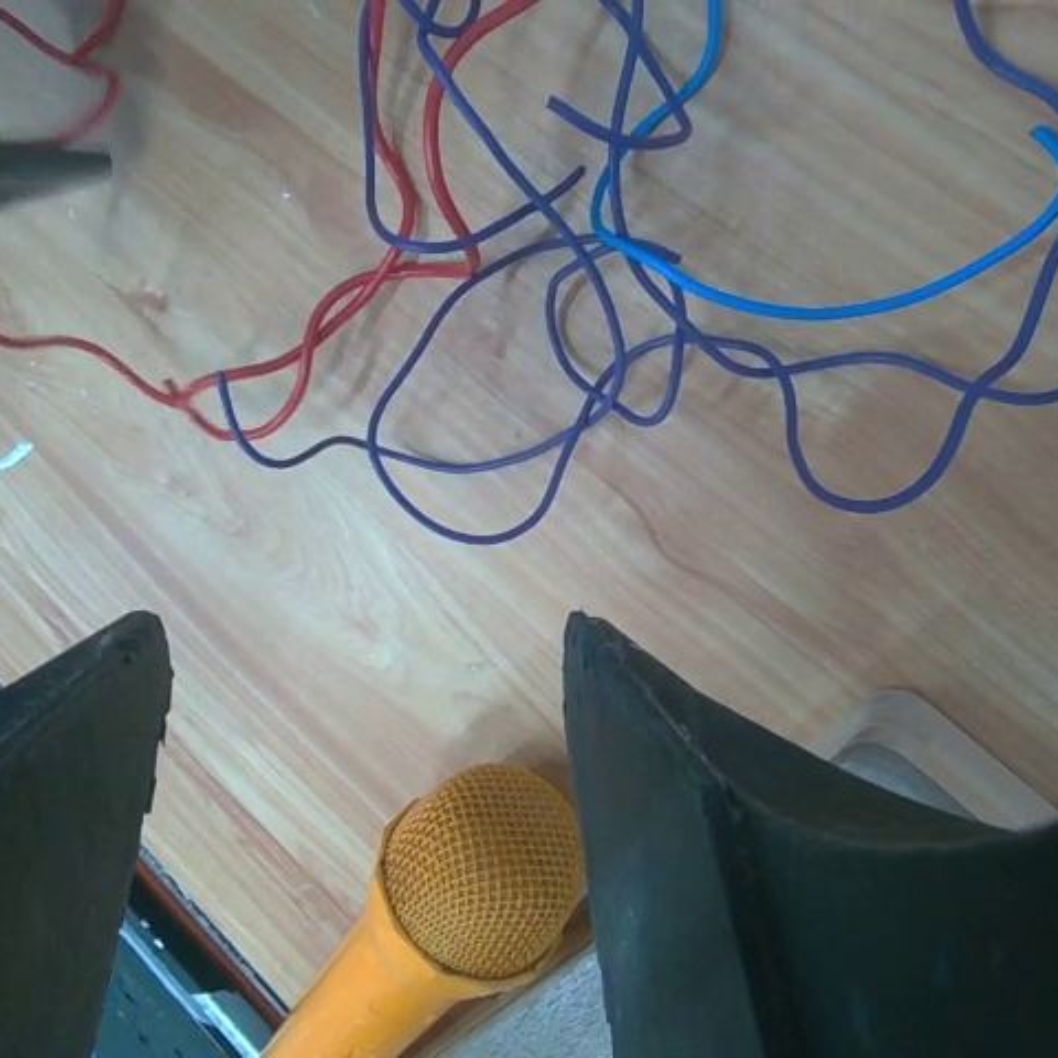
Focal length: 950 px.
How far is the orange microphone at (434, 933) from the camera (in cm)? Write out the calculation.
Physical span ≈ 4.0 cm
Opposite edges: (371, 899), (524, 983)
Span in the image = √((524 - 371)² + (983 - 899)²) = 175 px
Depth = focal length · physical span / span in the image = 950 · 4.0 / 175 = 21.7 cm
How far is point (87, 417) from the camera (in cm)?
30.0
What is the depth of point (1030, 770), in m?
0.174
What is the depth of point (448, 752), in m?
0.259
